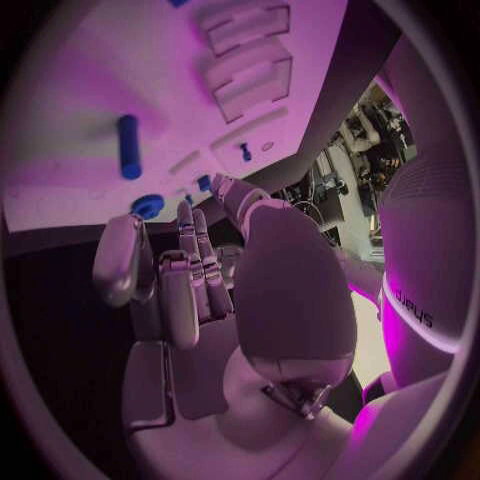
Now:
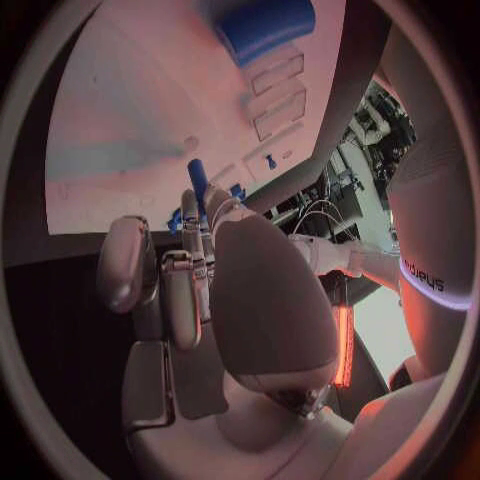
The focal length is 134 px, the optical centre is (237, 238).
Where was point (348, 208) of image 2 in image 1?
[330, 211]
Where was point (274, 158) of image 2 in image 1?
[250, 149]
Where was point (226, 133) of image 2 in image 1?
[182, 111]
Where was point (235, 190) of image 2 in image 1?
[203, 182]
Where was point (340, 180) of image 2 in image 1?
[324, 182]
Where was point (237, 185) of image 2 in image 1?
[205, 176]
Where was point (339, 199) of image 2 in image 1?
[322, 201]
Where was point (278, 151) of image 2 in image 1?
[255, 141]
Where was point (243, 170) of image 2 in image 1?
[211, 159]
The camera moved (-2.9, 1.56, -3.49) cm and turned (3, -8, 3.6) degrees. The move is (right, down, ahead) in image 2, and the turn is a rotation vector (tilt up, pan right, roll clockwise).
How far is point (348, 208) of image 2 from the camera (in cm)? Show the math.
Same point in image 1: (330, 211)
Lens distortion: too large to triangulate
Depth by eye ≈ 123.0 cm
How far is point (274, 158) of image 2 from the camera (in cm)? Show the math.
Same point in image 1: (250, 149)
Lens distortion: too large to triangulate
Depth by eye ≈ 23.9 cm
